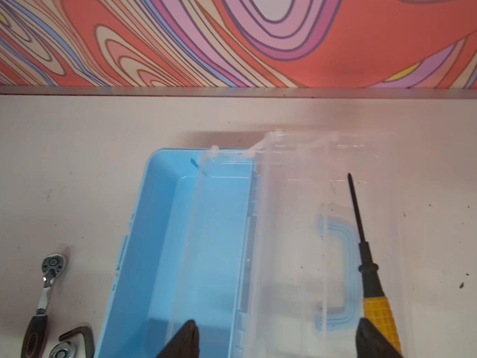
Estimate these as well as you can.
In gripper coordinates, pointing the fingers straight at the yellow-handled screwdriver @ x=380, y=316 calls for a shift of 8 cm right and 7 cm down.
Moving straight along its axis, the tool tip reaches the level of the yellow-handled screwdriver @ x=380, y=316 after 6 cm.
